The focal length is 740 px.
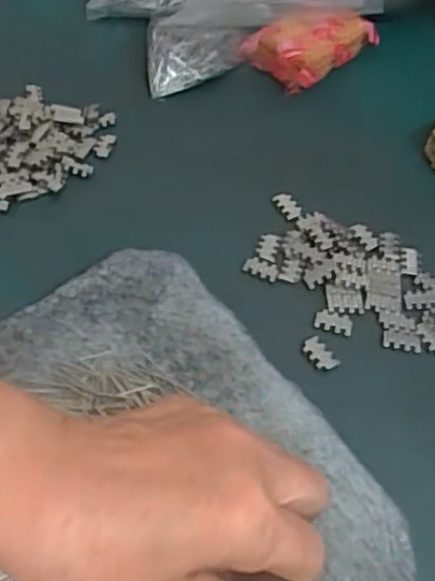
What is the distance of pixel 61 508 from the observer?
23.3 cm

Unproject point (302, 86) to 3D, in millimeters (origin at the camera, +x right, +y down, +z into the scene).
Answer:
(61, -147, 531)

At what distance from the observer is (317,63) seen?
1.722ft

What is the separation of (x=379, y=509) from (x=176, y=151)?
0.270m

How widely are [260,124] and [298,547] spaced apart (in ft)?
1.072

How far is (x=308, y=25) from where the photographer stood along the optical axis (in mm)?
532

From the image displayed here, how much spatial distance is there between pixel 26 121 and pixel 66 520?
308 millimetres

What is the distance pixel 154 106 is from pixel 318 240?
167 mm

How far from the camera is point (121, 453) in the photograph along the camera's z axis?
0.253 meters

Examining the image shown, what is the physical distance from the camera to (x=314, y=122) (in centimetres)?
52.4

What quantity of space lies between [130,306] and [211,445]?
5.77 inches

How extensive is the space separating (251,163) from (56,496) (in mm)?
304

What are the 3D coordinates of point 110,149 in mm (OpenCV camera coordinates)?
(-70, -92, 480)

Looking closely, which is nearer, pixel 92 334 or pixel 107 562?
pixel 107 562

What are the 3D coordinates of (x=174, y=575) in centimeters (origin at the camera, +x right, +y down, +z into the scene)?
(-1.4, 9.2, 24.2)

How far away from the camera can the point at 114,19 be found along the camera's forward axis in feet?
1.876

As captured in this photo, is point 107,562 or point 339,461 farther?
point 339,461

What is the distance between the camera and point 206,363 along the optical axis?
0.371m

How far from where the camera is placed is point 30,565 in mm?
232

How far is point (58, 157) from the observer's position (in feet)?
1.503
